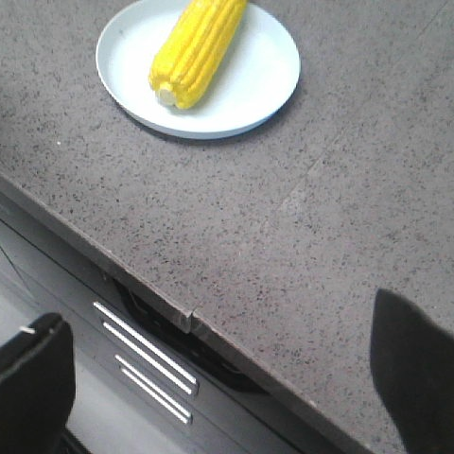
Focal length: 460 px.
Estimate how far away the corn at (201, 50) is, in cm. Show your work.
Physical size ≈ 4.8 cm
Edge pixels: (170, 34), (220, 60)
Size in pixels = √((220 − 170)² + (60 − 34)²) = 56 px
Distance = focal length × physical size ÷ size in pixels = 460 × 4.8 ÷ 56 = 39.4 cm
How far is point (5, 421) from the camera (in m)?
0.084
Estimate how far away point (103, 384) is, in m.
1.040
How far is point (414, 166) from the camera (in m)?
0.402
